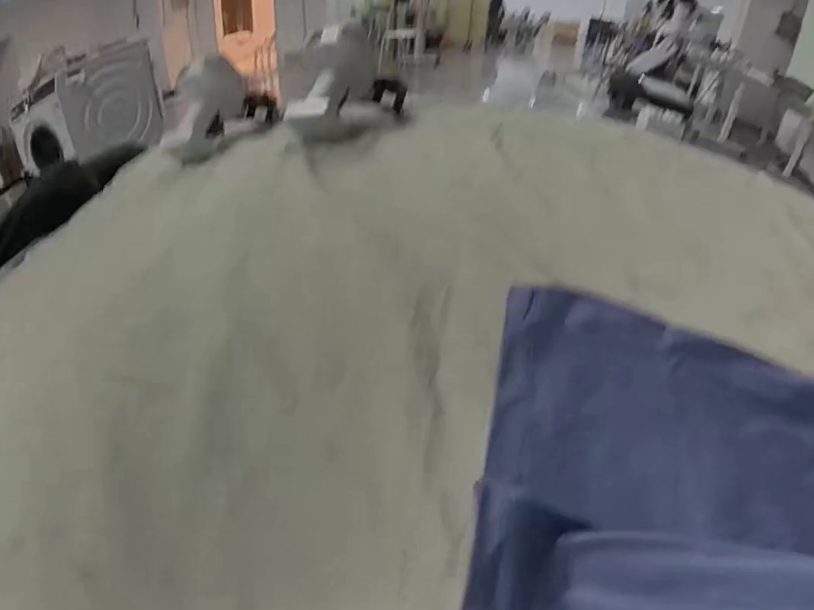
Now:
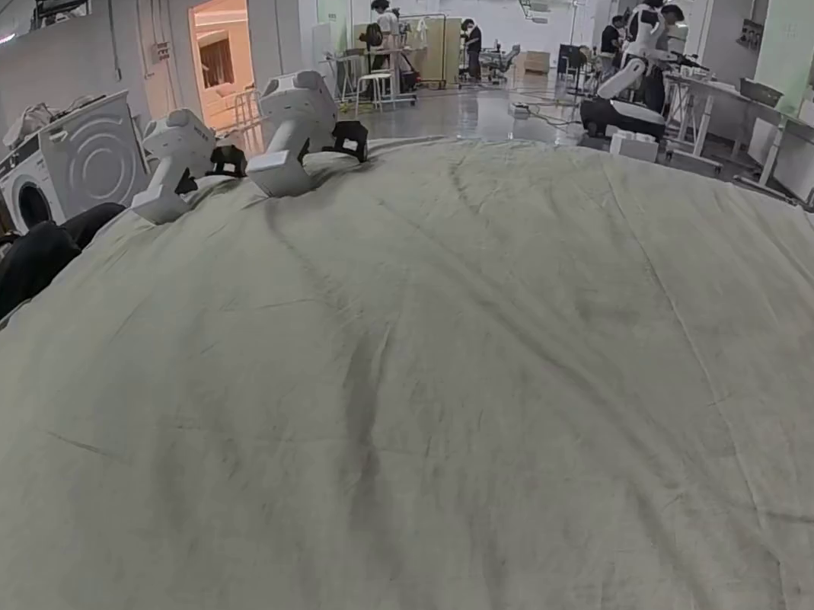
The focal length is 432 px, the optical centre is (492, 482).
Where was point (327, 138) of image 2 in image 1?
[366, 90]
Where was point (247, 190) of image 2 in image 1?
[282, 136]
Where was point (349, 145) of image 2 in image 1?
[388, 100]
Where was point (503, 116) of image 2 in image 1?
[526, 82]
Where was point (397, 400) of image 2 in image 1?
[460, 349]
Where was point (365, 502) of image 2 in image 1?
[432, 445]
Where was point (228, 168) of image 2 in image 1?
[260, 114]
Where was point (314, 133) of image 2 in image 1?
[353, 85]
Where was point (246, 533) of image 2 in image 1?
[306, 470]
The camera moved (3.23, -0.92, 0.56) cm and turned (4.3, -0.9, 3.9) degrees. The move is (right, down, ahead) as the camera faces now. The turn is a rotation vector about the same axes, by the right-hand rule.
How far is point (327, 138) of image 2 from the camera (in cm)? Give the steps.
In image 1: (366, 90)
Lens distortion: too large to triangulate
Depth by eye ≈ 49.2 cm
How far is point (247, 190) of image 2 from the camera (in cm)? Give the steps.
In image 1: (282, 136)
Lens distortion: too large to triangulate
Depth by eye ≈ 48.2 cm
